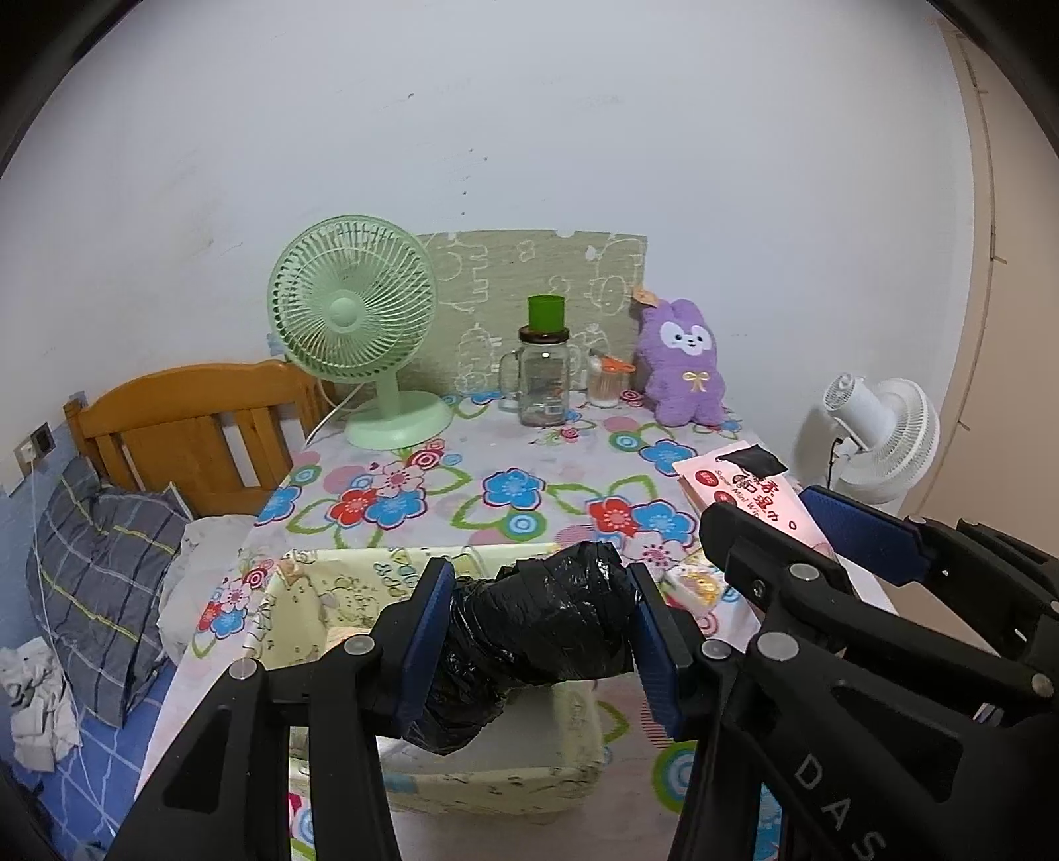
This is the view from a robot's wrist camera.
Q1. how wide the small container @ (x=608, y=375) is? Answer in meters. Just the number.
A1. 0.07

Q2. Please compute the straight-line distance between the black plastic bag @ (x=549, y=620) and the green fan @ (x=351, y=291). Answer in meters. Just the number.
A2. 0.43

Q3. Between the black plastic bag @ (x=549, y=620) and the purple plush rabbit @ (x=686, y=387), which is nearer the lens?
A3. black plastic bag

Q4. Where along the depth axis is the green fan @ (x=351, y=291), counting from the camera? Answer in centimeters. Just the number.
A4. 39

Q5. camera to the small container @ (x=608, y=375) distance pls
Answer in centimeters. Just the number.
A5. 63

